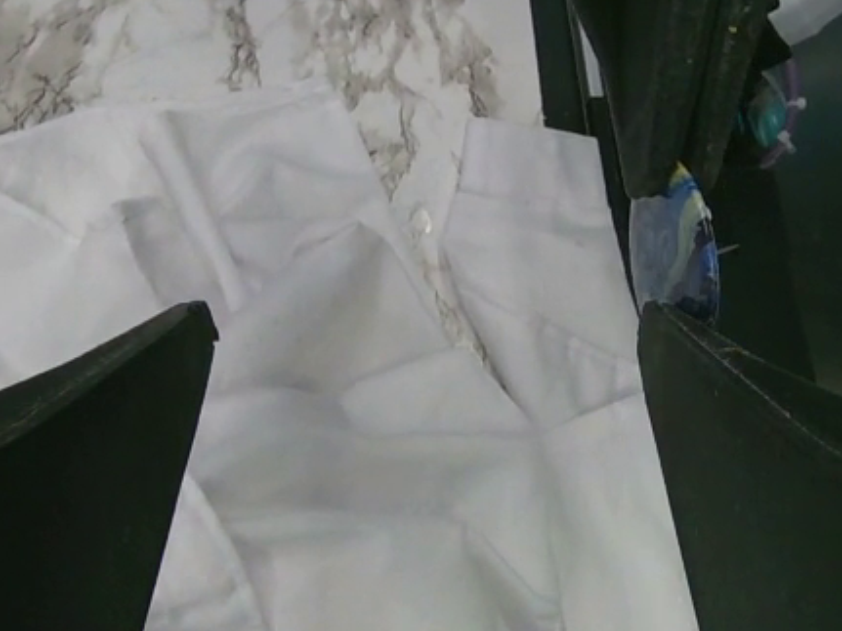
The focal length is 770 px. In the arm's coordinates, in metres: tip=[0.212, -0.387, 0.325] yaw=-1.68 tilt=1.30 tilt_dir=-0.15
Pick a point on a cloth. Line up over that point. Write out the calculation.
Cloth: pixel (403, 510)
Spot straight below the gripper: (371, 455)
Offset right in the picture: about 0.014 m
Offset up in the picture: about -0.022 m
Picture right, in the arm's axes = (cos(yaw), sin(yaw)) = (cos(-1.68), sin(-1.68)) = (-0.109, -0.994)
Picture up, in the arm's axes = (-sin(yaw), cos(yaw)) = (0.994, -0.109)
Move = offset right * picture right + offset up * picture up = 0.014 * (-0.109, -0.994) + (-0.022) * (0.994, -0.109) = (-0.023, -0.012) m
Target = tip + move = (0.212, -0.387) + (-0.023, -0.012) = (0.189, -0.399) m
Length of the move = sqrt((-0.023)^2 + (-0.012)^2) = 0.026 m
Already lined up (within 0.02 m)? 0.026 >= 0.02, so no
